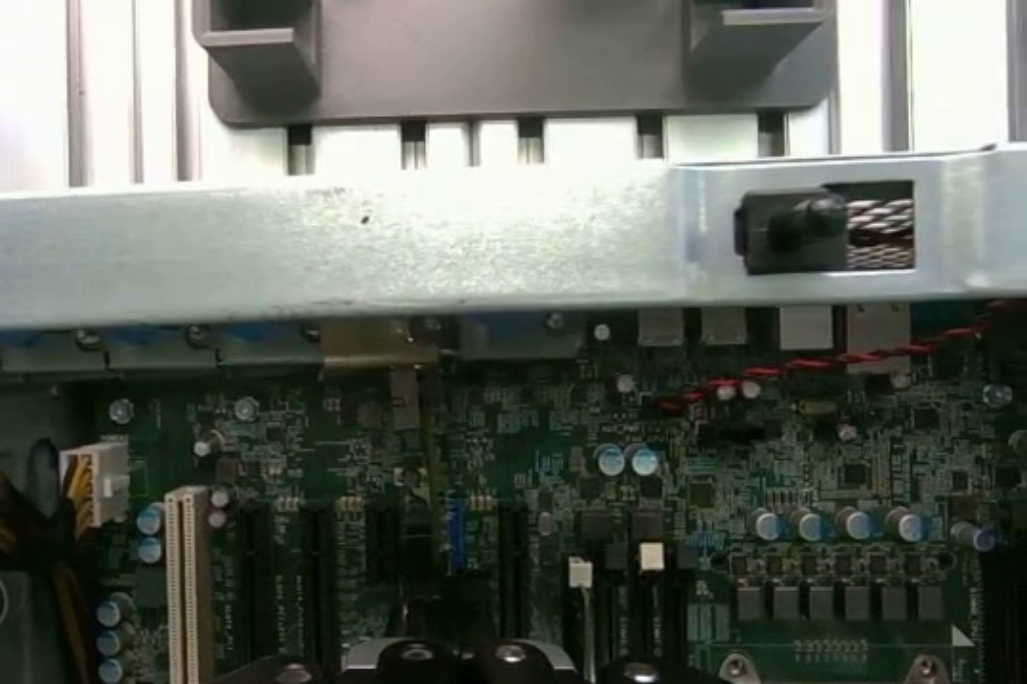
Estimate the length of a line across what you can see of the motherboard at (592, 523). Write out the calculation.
Actual size ≈ 26.9 cm
Edges: (131, 492), (1005, 552)
Size in the image = √((1005 - 131)² + (552 - 492)²) = 876 px
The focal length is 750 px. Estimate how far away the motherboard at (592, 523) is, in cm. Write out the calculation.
Distance from the camera = focal length × actual size / size in the image = 750 × 26.9 / 876 = 23.0 cm
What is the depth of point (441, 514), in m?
0.232
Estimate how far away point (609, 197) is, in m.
0.085
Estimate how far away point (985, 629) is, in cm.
22.3
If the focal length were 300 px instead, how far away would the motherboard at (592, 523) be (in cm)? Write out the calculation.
Distance from the camera = focal length × actual size / size in the image = 300 × 26.9 / 876 = 9.2 cm
